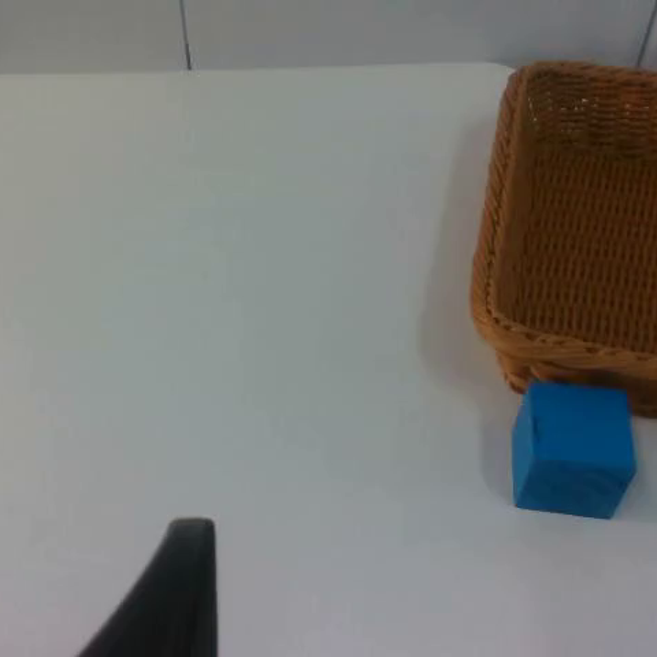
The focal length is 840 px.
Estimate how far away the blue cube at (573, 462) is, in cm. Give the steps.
Physical size ≈ 6.6 cm
Edge pixels: (568, 513), (581, 386)
Size in the image = √((581 − 568)² + (513 − 386)²) = 128 px
Distance from the camera = focal length × physical size ÷ size in the image = 840 × 6.6 ÷ 128 = 43.3 cm
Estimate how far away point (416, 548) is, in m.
0.44
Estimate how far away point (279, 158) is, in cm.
66.8
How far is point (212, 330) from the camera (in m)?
0.55
